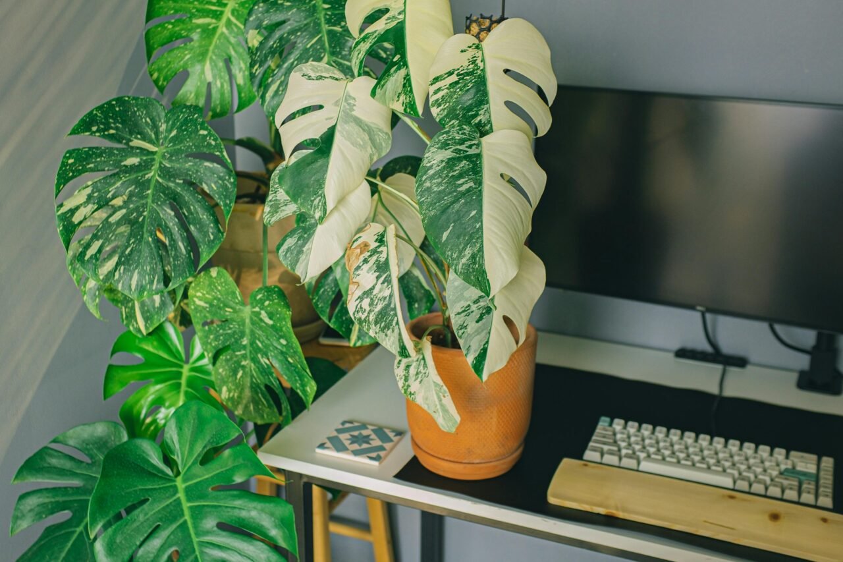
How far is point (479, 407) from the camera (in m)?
1.198
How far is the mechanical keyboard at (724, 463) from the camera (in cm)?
122.7
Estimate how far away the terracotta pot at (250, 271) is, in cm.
158.7
